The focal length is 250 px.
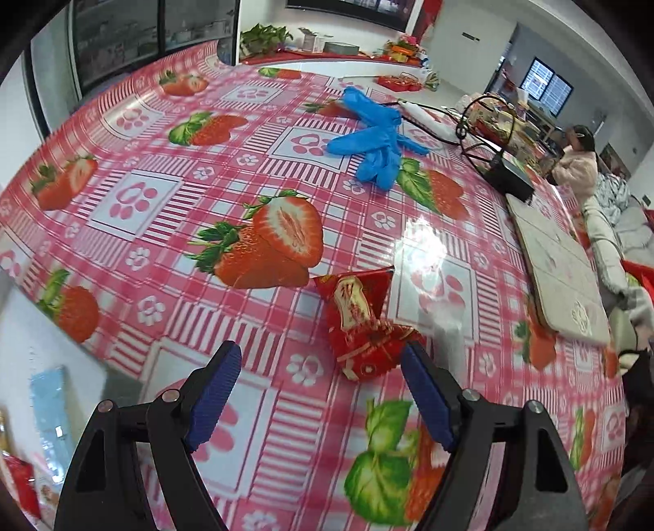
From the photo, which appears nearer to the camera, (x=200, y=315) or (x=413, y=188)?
(x=200, y=315)

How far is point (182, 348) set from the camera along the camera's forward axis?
0.114 m

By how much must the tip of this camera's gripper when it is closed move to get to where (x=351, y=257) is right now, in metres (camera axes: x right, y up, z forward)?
(0.020, 0.049, 0.029)

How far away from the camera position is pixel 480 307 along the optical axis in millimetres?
160

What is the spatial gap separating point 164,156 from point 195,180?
0.061 metres

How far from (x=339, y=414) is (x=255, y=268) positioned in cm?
9.3

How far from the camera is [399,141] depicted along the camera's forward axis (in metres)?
0.244

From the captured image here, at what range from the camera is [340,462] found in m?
0.100

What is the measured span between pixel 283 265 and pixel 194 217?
7.4cm

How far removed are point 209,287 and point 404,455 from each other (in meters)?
0.143

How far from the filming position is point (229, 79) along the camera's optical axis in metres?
0.295

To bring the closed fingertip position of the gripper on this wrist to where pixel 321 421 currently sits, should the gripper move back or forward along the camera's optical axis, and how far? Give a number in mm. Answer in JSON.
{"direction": "back", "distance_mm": 21}

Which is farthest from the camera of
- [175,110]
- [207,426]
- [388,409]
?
[175,110]

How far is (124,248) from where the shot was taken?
13.3cm

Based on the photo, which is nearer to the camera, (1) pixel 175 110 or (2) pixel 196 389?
(2) pixel 196 389

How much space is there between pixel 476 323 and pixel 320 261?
0.392 feet

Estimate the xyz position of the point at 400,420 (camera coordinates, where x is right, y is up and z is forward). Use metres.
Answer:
(0.043, -0.076, 0.115)

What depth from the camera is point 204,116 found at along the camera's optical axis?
0.740ft

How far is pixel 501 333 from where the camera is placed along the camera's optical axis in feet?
0.499

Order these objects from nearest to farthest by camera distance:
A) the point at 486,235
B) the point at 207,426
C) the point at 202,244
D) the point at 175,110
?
the point at 207,426, the point at 202,244, the point at 486,235, the point at 175,110

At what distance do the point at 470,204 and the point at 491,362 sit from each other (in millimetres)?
161

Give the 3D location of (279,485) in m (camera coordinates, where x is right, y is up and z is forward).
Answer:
(-0.020, -0.100, 0.090)

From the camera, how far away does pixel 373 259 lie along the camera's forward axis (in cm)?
16.2

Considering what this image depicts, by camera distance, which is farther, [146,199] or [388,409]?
[146,199]

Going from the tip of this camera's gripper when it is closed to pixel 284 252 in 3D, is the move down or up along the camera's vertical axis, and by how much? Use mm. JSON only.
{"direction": "up", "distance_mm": 51}

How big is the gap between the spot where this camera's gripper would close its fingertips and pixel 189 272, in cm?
8.6

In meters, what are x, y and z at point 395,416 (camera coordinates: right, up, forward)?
(0.040, -0.074, 0.116)
